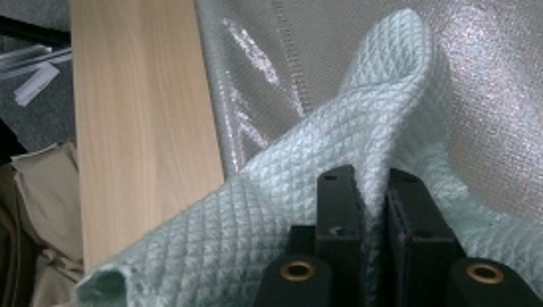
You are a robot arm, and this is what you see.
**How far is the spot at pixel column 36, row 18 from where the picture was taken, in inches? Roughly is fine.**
58

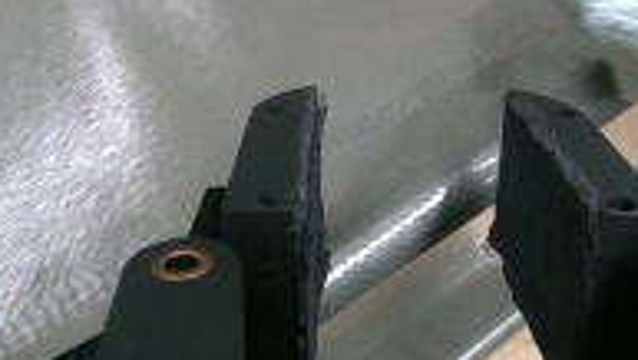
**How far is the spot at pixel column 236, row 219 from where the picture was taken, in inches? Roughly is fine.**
3

